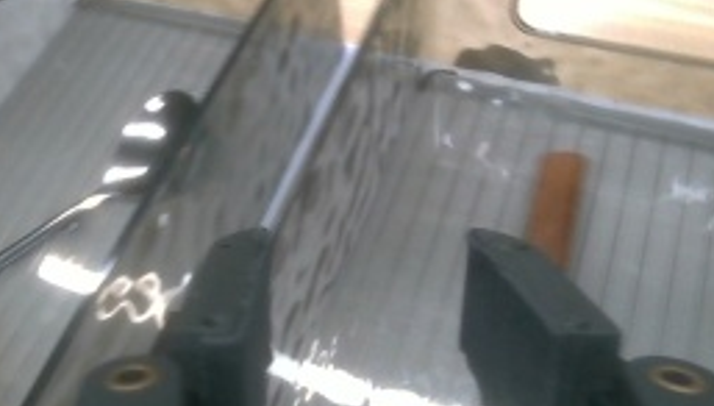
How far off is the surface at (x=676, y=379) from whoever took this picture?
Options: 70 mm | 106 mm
70 mm
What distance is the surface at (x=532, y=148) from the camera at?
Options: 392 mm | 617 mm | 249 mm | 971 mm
249 mm
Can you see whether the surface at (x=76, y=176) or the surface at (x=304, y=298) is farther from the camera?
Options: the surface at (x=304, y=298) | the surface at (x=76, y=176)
the surface at (x=76, y=176)
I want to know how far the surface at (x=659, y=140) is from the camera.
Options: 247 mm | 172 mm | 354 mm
247 mm
